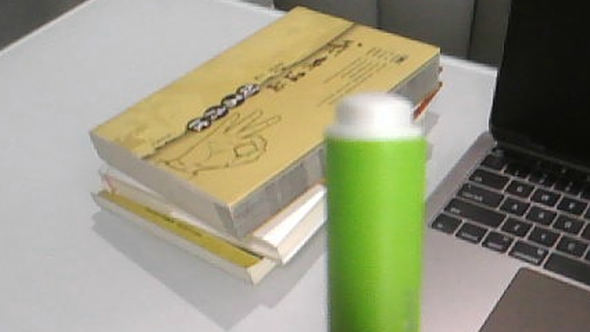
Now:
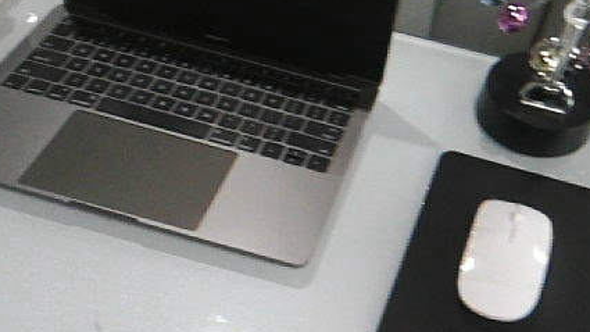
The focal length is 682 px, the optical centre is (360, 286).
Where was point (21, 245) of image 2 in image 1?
out of view
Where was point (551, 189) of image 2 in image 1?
out of view
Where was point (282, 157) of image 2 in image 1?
out of view
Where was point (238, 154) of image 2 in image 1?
out of view
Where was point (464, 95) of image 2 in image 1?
out of view
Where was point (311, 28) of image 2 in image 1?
out of view
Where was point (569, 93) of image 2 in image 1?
out of view
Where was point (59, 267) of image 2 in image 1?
out of view
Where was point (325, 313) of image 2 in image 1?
out of view
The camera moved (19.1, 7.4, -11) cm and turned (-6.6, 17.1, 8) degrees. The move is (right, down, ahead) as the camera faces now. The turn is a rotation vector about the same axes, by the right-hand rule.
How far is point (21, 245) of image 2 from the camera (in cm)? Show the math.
Match in image 1: out of view, so can't triangulate
Depth ≈ 48.0 cm
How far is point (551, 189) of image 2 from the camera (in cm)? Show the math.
Match in image 1: out of view, so can't triangulate
Depth ≈ 56.6 cm
